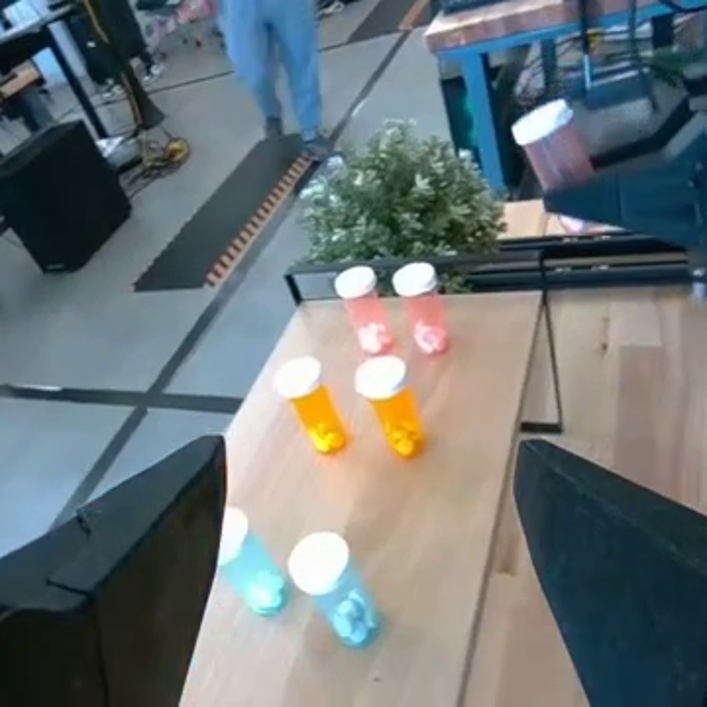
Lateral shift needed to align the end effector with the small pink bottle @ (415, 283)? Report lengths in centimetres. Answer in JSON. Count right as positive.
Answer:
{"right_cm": 4.6}
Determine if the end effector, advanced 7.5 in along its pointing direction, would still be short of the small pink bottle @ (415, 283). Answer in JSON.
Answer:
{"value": true}
